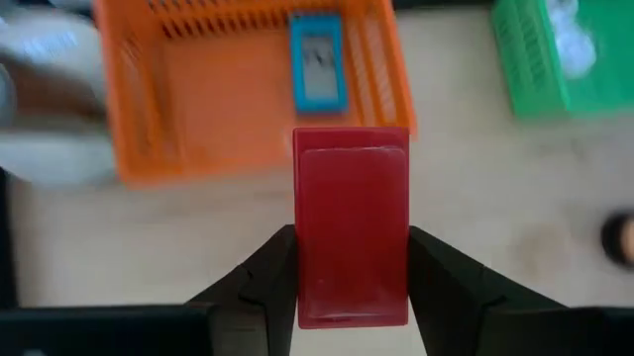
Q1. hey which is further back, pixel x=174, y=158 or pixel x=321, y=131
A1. pixel x=174, y=158

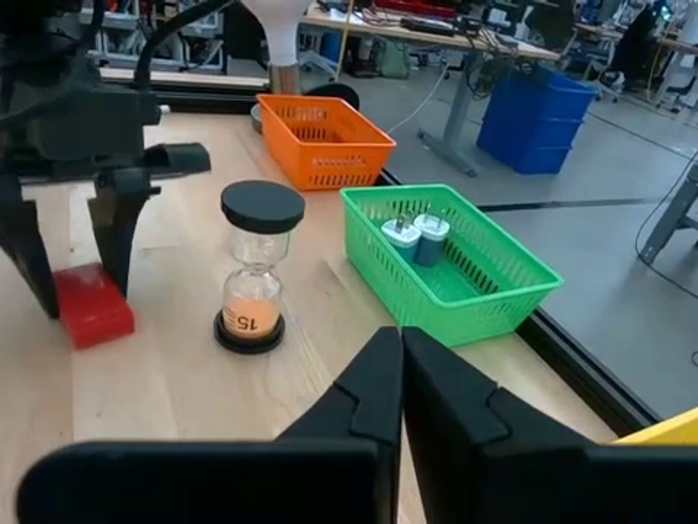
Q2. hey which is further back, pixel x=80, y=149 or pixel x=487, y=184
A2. pixel x=487, y=184

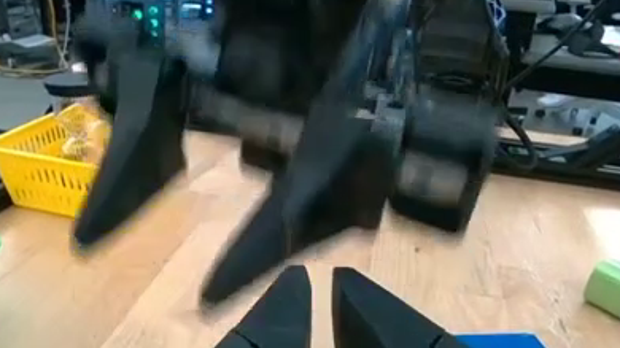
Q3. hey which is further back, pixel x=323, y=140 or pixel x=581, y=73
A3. pixel x=581, y=73

